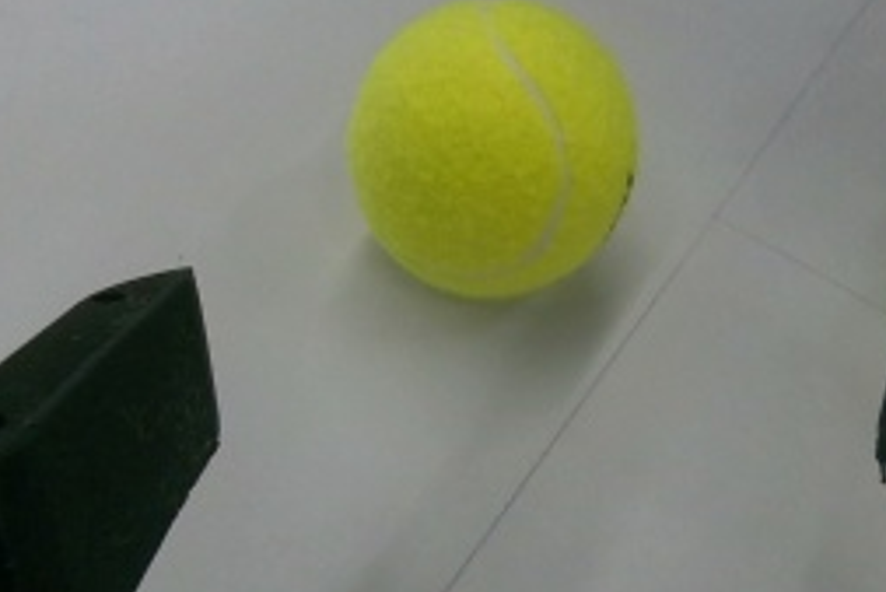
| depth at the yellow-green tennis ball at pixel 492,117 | 14.5 centimetres |
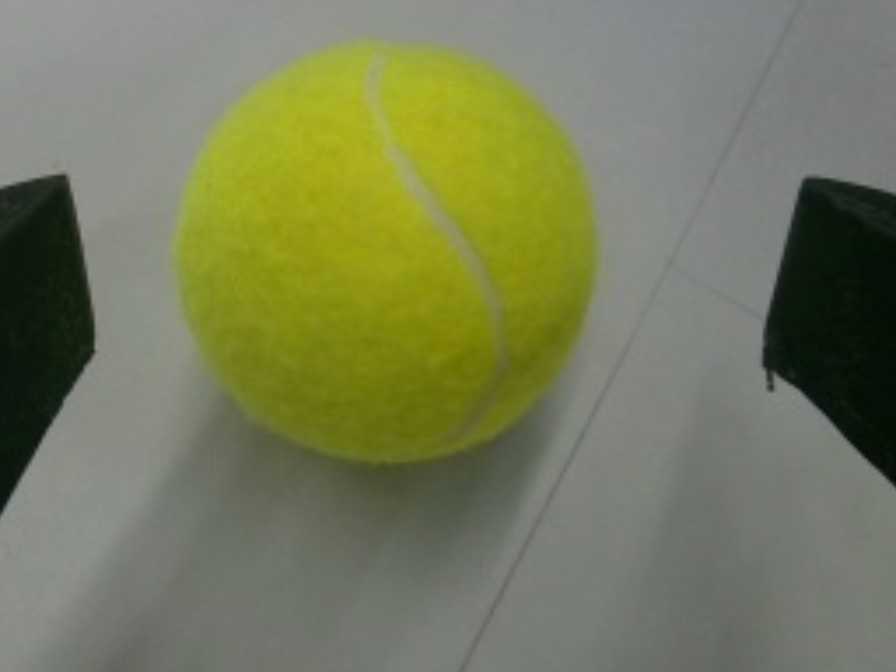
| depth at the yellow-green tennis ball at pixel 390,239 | 9.2 centimetres |
